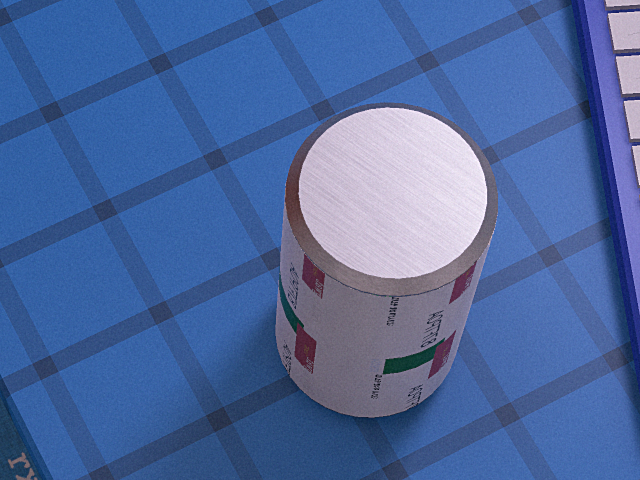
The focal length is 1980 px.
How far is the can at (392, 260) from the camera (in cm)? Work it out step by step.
True span ~ 6.4 cm
Endpoints: (281, 253), (482, 267)
Apparent span = sqrt((482 - 281)**2 + (267 - 253)**2) = 201 px
Distance = focal length * true span / apparent span = 1980 * 6.4 / 201 = 63.0 cm
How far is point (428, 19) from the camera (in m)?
0.772
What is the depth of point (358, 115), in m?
0.616
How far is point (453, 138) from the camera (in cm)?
61.4
